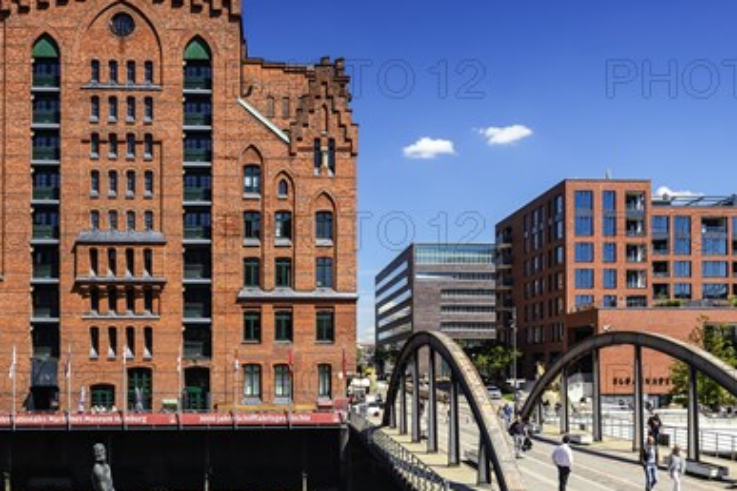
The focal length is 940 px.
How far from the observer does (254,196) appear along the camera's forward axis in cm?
5834

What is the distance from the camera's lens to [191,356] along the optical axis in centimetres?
5770

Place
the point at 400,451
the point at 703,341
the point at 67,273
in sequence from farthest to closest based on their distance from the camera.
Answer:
1. the point at 703,341
2. the point at 67,273
3. the point at 400,451

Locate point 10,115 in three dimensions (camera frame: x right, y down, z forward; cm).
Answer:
(-2137, -776, 5741)

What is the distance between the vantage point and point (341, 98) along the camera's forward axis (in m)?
59.4

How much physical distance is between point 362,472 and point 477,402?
71.1 ft

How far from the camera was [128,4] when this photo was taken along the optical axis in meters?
58.6

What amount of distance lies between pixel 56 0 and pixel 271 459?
3101cm

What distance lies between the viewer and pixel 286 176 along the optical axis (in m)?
58.5

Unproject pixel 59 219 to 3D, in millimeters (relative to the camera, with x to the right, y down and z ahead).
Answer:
(-18575, -1517, 57493)

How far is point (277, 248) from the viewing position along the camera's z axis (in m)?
58.3

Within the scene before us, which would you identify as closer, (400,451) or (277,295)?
(400,451)

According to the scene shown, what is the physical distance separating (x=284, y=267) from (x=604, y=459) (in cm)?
2881

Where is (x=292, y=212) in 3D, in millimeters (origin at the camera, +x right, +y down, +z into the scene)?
(-4685, -2038, 58253)

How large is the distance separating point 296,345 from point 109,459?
46.9ft

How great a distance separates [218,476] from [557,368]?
59.8ft

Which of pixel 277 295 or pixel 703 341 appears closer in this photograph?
pixel 277 295

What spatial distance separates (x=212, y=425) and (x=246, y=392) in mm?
11790

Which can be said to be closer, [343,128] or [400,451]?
[400,451]

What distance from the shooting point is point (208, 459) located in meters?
45.3

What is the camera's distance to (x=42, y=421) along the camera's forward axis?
4603 centimetres

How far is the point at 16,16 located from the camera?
190ft

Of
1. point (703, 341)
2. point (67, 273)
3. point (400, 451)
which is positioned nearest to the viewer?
point (400, 451)
